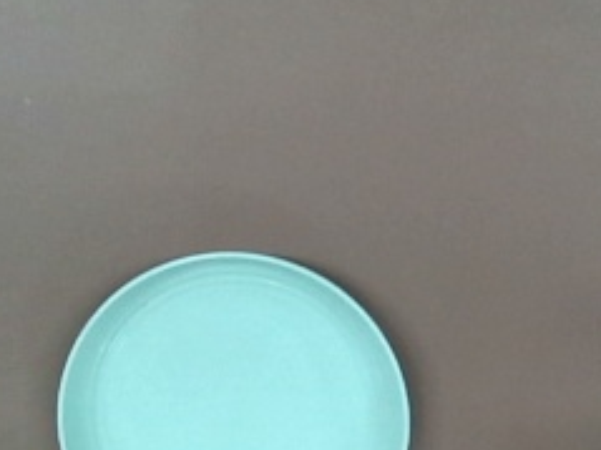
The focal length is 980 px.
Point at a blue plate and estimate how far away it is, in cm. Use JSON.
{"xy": [235, 411], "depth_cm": 56.9}
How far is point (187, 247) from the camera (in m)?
0.55
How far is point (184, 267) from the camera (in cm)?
53.3
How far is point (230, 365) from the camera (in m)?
0.56
